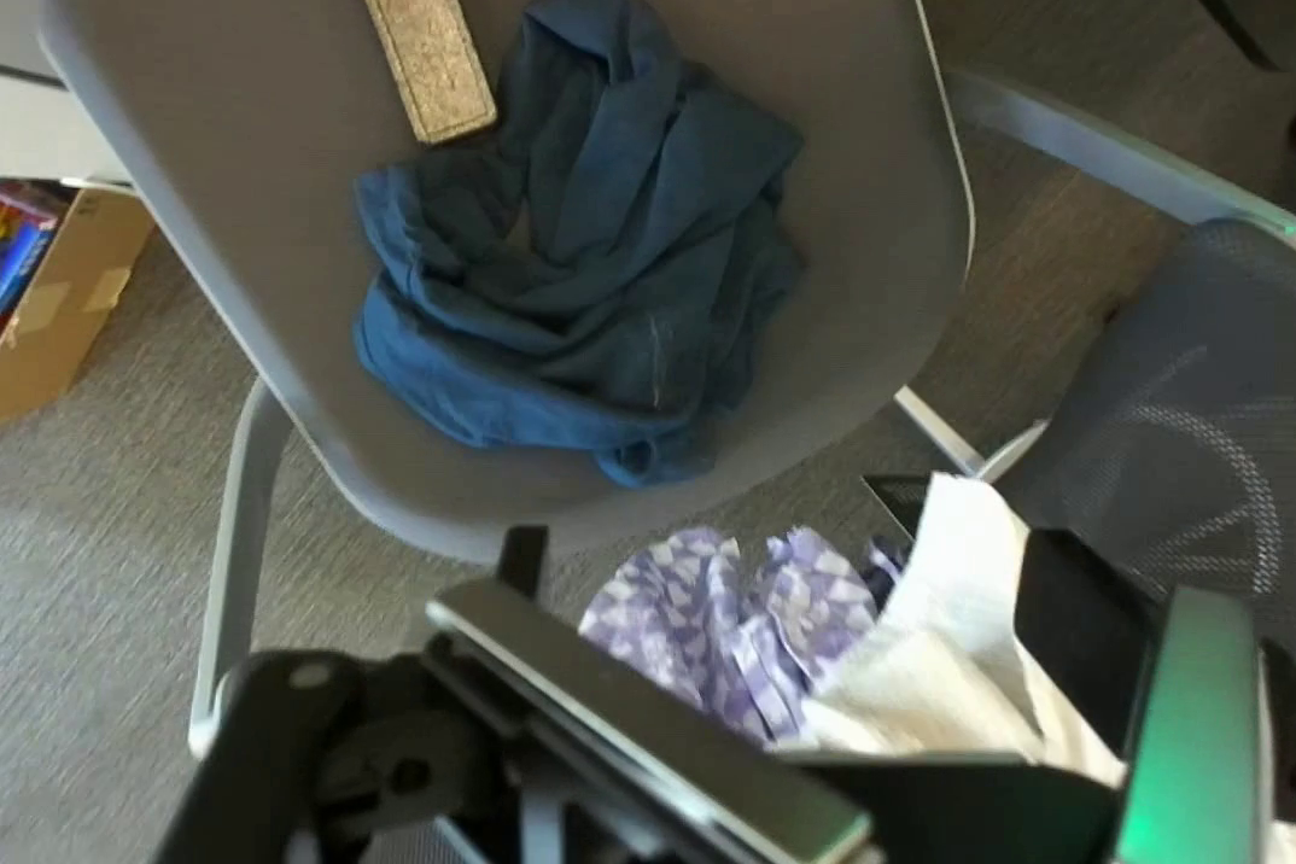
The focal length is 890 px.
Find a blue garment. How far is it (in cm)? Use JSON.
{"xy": [566, 343], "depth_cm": 55.7}
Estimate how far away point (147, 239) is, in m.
1.317
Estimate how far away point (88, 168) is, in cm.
98.9
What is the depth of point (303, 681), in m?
0.100
